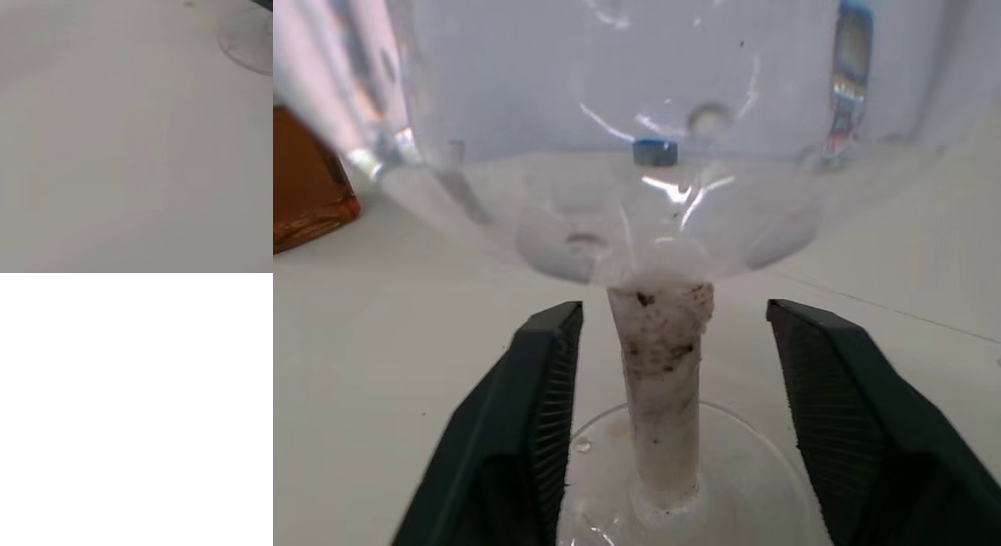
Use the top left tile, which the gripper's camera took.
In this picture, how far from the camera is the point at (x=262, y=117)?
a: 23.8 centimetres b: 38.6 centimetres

a

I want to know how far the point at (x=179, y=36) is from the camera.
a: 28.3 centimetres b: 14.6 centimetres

a

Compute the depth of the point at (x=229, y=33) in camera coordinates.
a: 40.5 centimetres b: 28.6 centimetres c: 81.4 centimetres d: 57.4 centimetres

b

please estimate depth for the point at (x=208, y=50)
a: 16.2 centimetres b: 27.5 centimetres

b

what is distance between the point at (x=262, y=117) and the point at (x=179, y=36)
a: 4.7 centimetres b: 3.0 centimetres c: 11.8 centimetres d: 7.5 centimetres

d

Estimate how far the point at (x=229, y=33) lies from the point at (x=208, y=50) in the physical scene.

2.1 centimetres.

